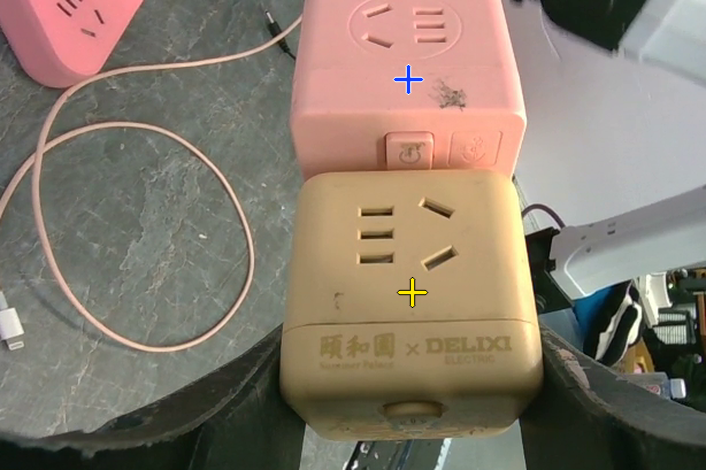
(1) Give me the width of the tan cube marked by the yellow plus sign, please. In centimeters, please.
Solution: roughly 5.3cm
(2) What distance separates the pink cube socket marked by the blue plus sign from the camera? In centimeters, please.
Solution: roughly 12.4cm
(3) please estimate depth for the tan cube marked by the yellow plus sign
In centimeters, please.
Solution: roughly 10.7cm
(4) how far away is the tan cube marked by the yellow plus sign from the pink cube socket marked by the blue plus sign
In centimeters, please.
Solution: roughly 5.5cm
